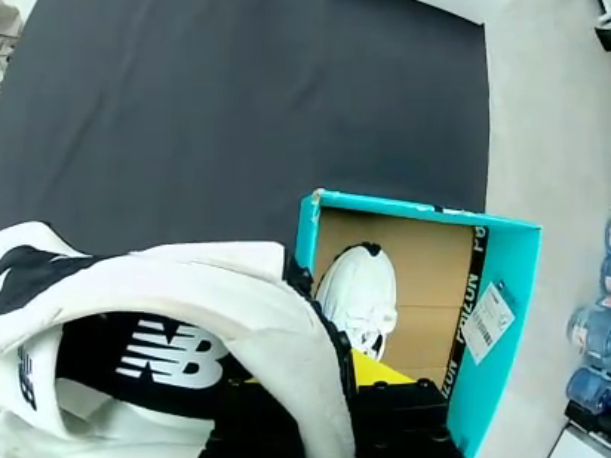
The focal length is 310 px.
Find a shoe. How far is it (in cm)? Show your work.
Location: (358, 288)
Edge pixels: (333, 261), (393, 327)
Size in the image = sqrt((393 - 333)**2 + (327 - 261)**2) = 89 px
Real size ~ 11.3 cm
Distance = focal length * real size / size in the image = 310 * 11.3 / 89 = 39.4 cm
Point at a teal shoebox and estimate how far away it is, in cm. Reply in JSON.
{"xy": [460, 261], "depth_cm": 47.5}
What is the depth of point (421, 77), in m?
0.447
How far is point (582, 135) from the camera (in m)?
1.484
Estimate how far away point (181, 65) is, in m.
0.378
